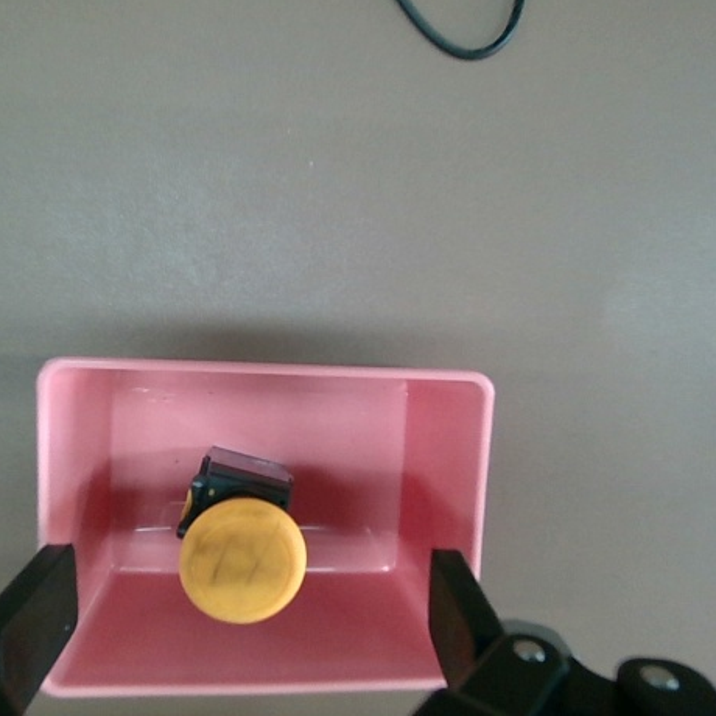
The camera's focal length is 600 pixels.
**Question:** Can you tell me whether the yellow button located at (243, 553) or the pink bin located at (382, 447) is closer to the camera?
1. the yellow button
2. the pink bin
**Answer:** 1. the yellow button

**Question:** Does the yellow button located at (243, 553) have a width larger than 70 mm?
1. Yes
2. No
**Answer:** 2. No

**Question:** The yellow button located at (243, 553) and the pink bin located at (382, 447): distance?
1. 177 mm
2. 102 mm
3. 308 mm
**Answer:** 2. 102 mm

